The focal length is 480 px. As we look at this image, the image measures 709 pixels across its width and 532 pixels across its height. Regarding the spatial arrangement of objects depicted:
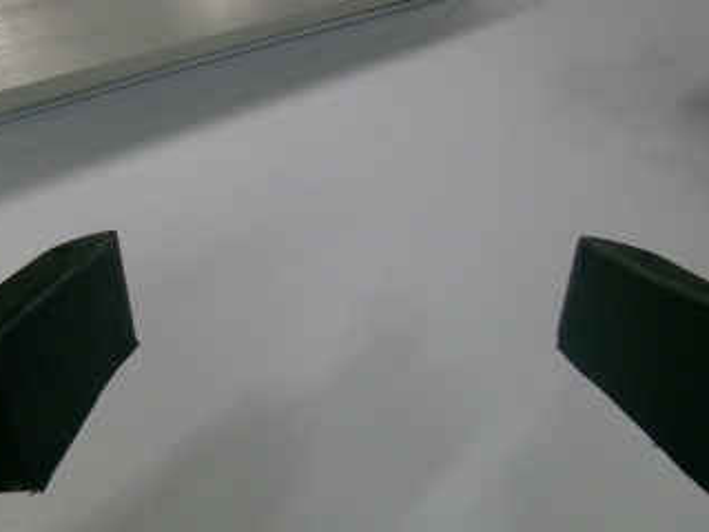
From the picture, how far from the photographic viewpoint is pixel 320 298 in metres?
0.168

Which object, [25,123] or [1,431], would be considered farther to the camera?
[25,123]

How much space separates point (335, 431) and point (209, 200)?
102 millimetres

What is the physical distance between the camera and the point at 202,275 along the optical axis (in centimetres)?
16.4

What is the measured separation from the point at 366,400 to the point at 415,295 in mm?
46

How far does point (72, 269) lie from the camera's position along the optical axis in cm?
7.4

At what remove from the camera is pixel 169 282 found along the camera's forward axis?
0.522ft

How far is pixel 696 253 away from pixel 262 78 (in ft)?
0.730

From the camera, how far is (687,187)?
261 millimetres

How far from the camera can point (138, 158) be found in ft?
0.637

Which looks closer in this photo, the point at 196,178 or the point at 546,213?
the point at 196,178

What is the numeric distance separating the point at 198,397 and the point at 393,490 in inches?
2.38

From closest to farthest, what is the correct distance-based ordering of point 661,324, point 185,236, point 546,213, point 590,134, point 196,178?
point 661,324 → point 185,236 → point 196,178 → point 546,213 → point 590,134

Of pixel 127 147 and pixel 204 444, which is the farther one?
pixel 127 147

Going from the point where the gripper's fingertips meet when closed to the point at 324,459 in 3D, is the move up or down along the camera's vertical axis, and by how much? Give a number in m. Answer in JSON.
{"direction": "down", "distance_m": 0.052}

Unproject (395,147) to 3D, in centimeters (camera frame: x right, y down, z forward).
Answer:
(1.9, -5.7, 23.4)

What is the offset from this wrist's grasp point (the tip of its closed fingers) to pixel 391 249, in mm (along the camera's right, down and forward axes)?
(14, -9, 79)

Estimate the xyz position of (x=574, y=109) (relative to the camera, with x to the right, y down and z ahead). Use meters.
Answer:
(0.128, -0.091, 0.292)

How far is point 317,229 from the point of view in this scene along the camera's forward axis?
7.44 inches

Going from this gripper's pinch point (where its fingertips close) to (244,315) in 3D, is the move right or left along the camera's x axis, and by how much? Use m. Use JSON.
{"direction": "left", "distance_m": 0.036}

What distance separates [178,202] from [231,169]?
0.029 meters

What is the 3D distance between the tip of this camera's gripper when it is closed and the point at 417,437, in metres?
0.061

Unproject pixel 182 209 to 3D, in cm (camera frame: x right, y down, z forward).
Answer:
(-6.7, -2.2, 18.1)

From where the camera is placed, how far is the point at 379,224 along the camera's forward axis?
0.648ft

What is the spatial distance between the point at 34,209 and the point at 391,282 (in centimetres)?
13.4

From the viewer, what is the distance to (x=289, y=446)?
0.437 ft

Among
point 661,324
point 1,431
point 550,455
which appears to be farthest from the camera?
point 550,455
